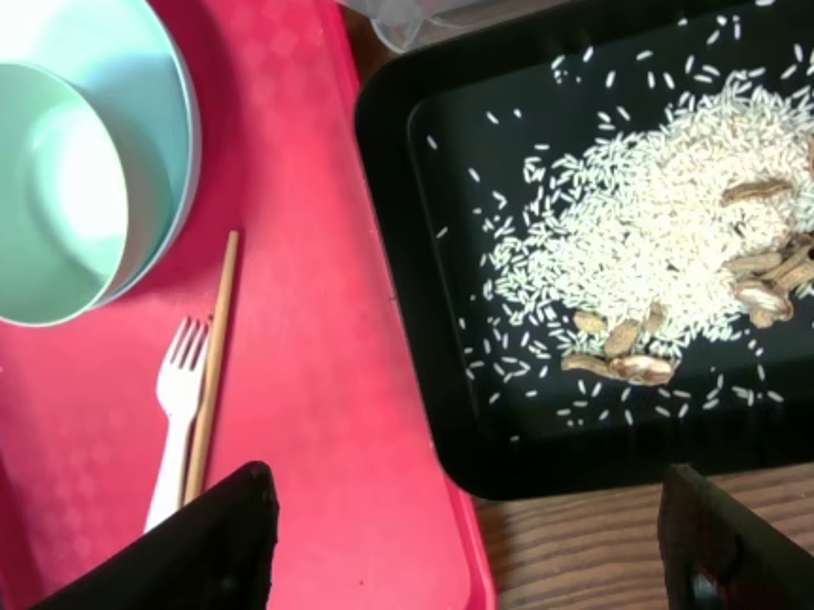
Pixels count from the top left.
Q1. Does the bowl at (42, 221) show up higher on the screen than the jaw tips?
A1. Yes.

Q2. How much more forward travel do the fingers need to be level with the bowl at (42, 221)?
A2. 23.1 centimetres more.

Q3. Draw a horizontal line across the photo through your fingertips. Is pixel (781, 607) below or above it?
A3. In the photo, pixel (781, 607) is below the fingertips.

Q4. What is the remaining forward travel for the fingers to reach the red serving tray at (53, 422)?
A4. It's 20.7 centimetres.

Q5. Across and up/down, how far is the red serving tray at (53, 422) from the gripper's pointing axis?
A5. Go 23.8 centimetres to the left and 15.3 centimetres down.

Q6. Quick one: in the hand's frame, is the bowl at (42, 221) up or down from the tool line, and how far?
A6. For the arm to point straight at the bowl at (42, 221), its up/down shift in the gripper frame is 4.0 centimetres down.

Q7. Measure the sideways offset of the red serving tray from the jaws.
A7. I'd say 23.8 centimetres to the left.

